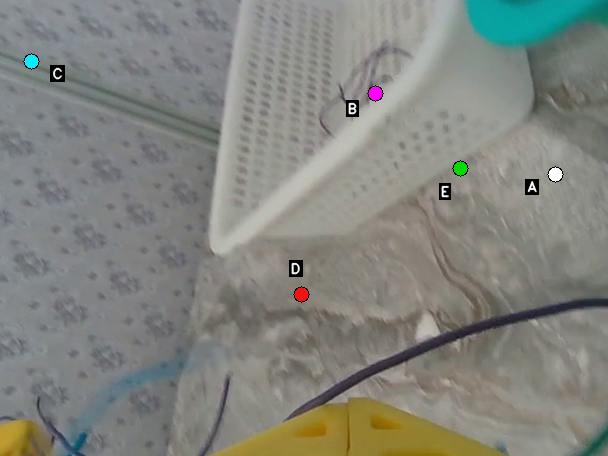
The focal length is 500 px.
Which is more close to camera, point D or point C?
point D
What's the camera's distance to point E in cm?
31 centimetres
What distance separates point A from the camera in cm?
25 centimetres
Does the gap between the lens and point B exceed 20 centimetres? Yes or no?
yes
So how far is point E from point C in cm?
75 centimetres
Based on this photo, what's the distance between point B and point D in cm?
19 centimetres
